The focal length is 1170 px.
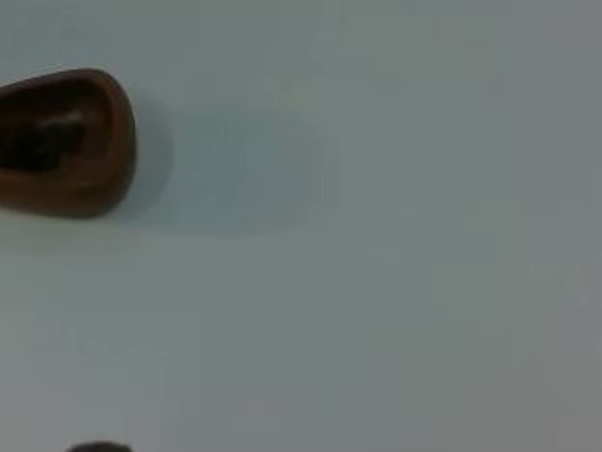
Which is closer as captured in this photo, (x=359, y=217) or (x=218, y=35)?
(x=359, y=217)

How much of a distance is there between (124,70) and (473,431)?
0.801ft

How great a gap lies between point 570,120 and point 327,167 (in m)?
0.112

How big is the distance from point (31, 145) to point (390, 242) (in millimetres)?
160

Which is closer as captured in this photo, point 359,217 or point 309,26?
point 359,217

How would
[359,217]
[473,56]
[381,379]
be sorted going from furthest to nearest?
[473,56], [359,217], [381,379]

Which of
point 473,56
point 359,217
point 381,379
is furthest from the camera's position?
point 473,56

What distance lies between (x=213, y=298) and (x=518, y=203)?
0.138m

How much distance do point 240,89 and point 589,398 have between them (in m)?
0.213

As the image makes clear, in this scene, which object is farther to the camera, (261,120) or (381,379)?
(261,120)

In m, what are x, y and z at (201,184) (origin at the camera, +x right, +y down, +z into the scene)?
(-0.044, -0.018, 0.518)

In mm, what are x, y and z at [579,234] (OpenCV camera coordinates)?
(114, 3, 503)

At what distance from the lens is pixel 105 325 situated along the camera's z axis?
1.539 ft

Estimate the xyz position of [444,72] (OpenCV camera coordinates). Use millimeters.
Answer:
(68, -73, 566)

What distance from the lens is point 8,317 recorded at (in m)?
0.470

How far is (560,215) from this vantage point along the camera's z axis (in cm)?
50.9

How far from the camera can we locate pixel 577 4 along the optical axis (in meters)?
0.597

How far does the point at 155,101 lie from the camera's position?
55.1 centimetres

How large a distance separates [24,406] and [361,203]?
0.168 m

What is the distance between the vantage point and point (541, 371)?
459mm

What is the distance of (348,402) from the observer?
0.449m

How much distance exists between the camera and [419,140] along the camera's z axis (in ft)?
1.762

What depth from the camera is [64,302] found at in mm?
475
